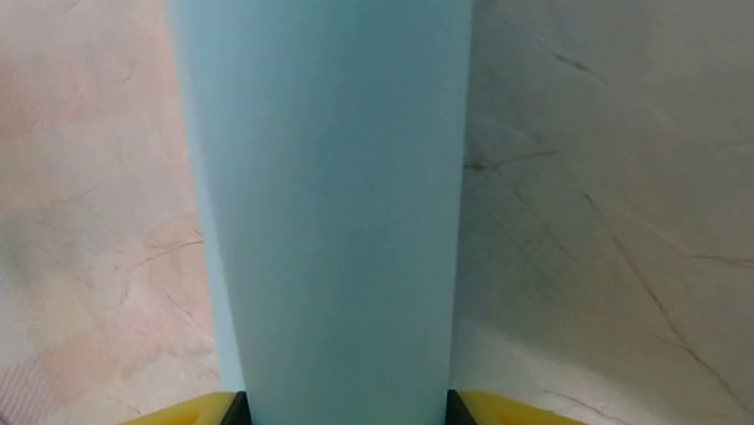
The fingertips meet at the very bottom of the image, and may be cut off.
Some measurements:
Lining the jaws up with the thin turquoise paper sheet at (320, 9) requires a translation of 0.1 inches to the left and 2.6 inches up.
